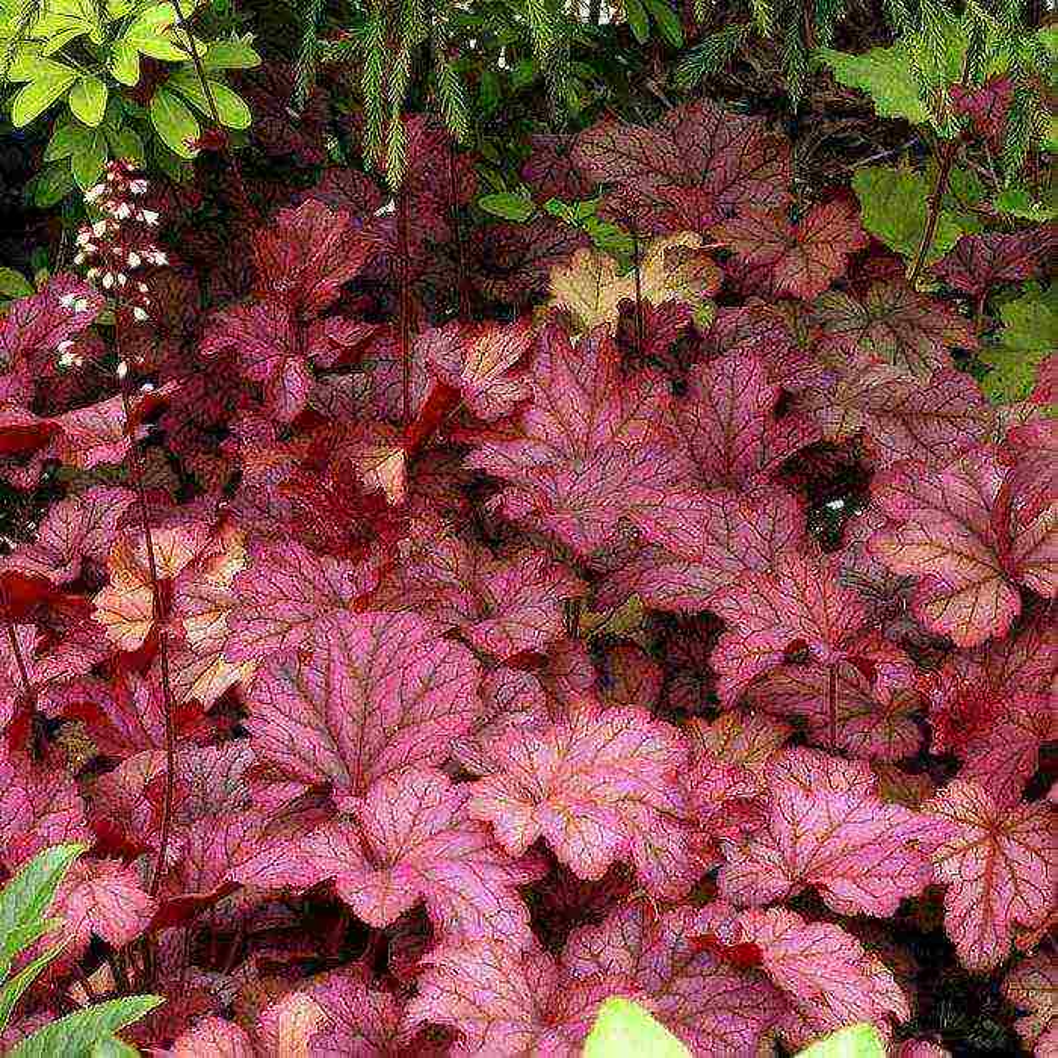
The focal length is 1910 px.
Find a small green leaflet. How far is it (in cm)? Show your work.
Pixel: (83, 1028)
Endpoints: (8, 1057), (160, 998)
Apparent size = √((160 − 8)² + (1057 − 998)²) = 163 px
Actual size ≈ 6.2 cm
Depth = focal length × actual size / apparent size = 1910 × 6.2 / 163 = 72.7 cm
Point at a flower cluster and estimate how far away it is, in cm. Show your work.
Pixel: (120, 239)
Endpoints: (114, 162), (133, 319)
Apparent size = √((133 − 114)² + (319 − 162)²) = 158 px
Actual size ≈ 7.2 cm
Depth = focal length × actual size / apparent size = 1910 × 7.2 / 158 = 87.0 cm
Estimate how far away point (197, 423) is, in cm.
118.9
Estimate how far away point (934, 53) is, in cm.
107.7
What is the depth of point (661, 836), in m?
0.84
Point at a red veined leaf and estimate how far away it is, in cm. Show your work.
Pixel: (361, 702)
Endpoints: (250, 732), (476, 671)
Apparent size = √((476 − 250)² + (732 − 671)²) = 234 px
Actual size ≈ 10.9 cm
Depth = focal length × actual size / apparent size = 1910 × 10.9 / 234 = 89.0 cm
